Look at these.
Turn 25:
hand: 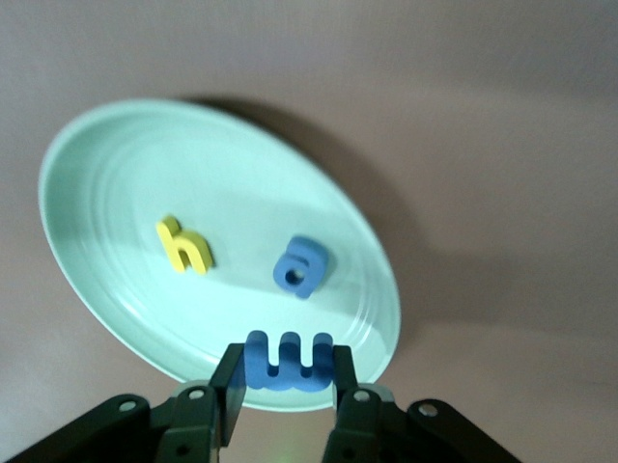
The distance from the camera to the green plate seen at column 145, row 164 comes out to 0.190 meters.
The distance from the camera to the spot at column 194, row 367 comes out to 0.261 meters.
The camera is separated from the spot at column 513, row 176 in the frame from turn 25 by 0.147 meters.
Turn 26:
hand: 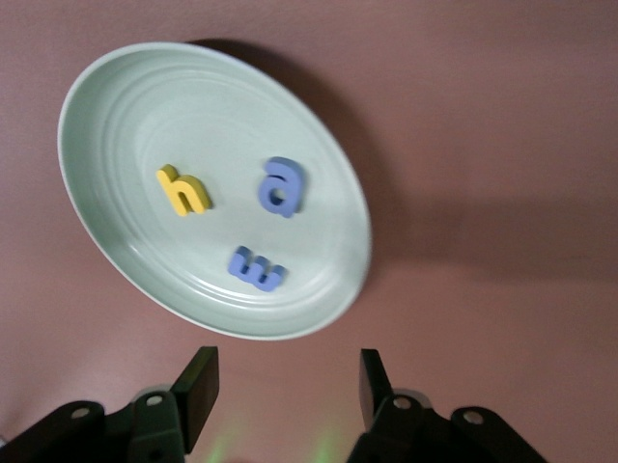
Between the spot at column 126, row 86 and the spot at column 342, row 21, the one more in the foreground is the spot at column 342, row 21.
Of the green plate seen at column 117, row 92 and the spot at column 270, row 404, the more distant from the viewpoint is the spot at column 270, row 404.
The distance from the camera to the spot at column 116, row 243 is 0.272 meters.
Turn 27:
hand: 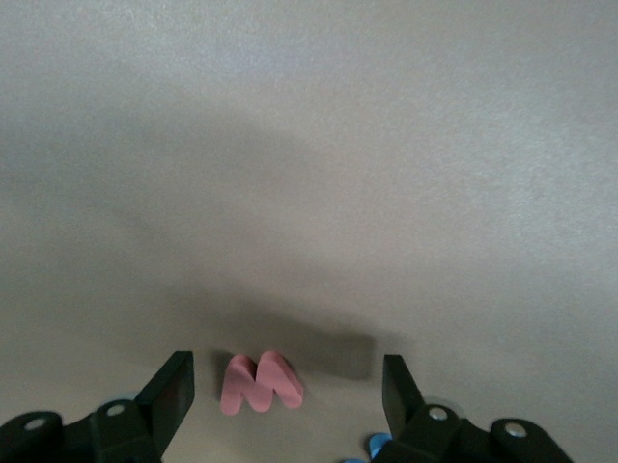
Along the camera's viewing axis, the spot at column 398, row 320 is 0.155 meters out.
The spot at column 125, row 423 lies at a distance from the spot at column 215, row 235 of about 0.072 meters.
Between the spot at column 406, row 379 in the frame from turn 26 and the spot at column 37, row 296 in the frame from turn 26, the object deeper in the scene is the spot at column 37, row 296 in the frame from turn 26.
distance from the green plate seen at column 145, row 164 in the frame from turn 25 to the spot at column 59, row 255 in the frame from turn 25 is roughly 0.082 meters
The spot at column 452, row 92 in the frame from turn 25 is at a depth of 0.137 meters.
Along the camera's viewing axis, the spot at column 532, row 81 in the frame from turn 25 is 0.128 meters out.
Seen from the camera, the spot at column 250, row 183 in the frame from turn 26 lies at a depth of 0.226 meters.
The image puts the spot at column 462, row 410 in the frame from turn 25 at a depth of 0.234 meters.
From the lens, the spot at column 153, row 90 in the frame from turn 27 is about 0.141 meters away.
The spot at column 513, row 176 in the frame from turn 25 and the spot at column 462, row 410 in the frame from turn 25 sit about 0.161 meters from each other.
